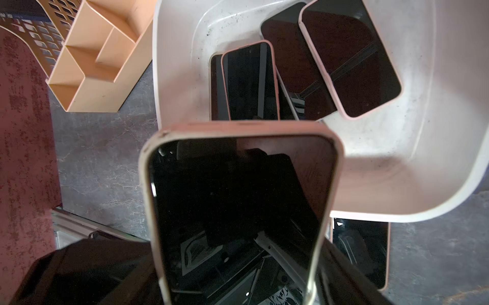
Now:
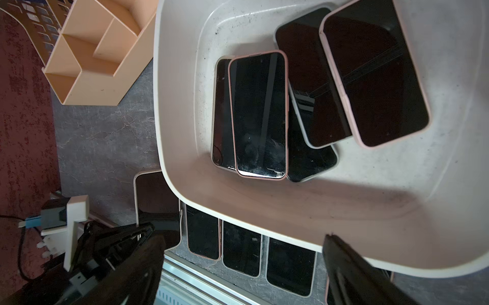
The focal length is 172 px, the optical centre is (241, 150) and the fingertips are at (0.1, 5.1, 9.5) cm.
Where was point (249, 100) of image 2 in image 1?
[242, 88]
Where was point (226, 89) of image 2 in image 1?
[220, 81]
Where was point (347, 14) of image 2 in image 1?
[321, 8]
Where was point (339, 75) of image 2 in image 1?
[319, 57]
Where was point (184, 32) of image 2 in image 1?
[179, 34]
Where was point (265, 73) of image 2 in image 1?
[255, 62]
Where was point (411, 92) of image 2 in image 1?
[384, 70]
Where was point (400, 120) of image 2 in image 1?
[378, 96]
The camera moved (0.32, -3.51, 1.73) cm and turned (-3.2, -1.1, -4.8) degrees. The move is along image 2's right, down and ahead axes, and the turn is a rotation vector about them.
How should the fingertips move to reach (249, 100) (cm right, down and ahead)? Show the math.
Match in image 1: (242, 88)
Lens distortion: small, but non-square pixels can throw off triangulation
Depth ≈ 22.6 cm
Right of the camera ≈ 1.1 cm
Down from the camera ≈ -6.2 cm
From the fingertips = (right, down, depth) - fingertips = (1.1, -6.2, 22.6) - (0.1, 5.1, 9.5) = (1.0, -11.3, 13.1) cm
Between the fingers? no
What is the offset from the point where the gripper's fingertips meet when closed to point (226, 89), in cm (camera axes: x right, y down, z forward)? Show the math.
Match in image 1: (220, 81)
Lens distortion: small, but non-square pixels can throw off triangulation
Depth ≈ 24.2 cm
Right of the camera ≈ -2.2 cm
Down from the camera ≈ -8.1 cm
From the fingertips = (right, down, depth) - fingertips = (-2.2, -8.1, 24.2) - (0.1, 5.1, 9.5) = (-2.3, -13.2, 14.7) cm
Between the fingers? no
